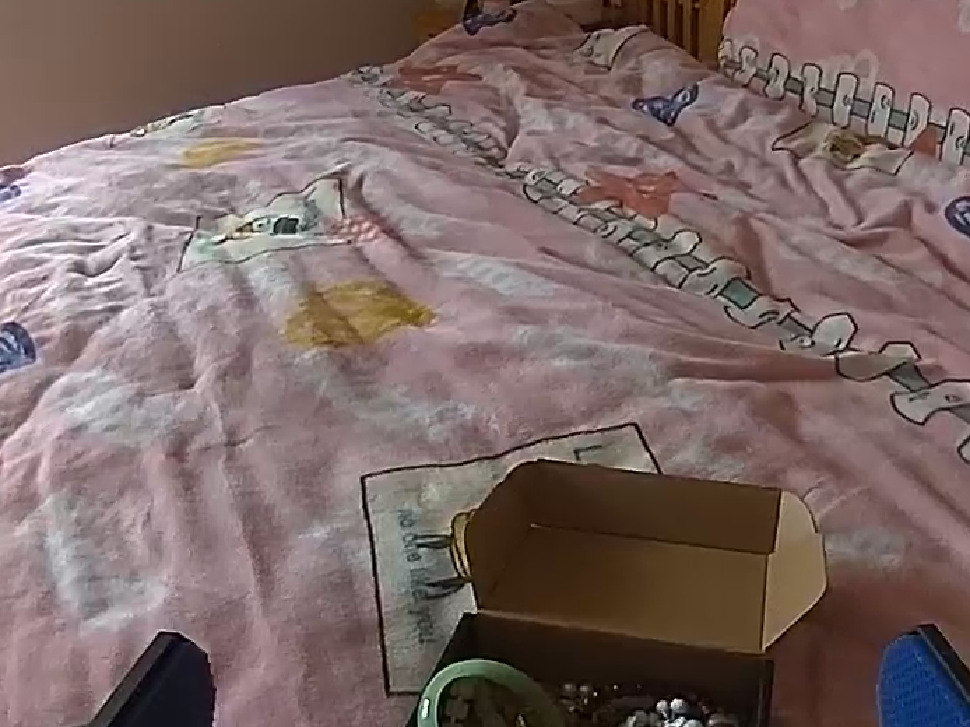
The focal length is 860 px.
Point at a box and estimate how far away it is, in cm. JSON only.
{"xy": [604, 575], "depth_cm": 45.4}
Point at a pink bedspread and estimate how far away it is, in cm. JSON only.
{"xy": [200, 372], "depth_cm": 64.8}
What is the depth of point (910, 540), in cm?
47.0
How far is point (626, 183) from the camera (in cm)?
90.8
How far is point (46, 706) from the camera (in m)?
0.384
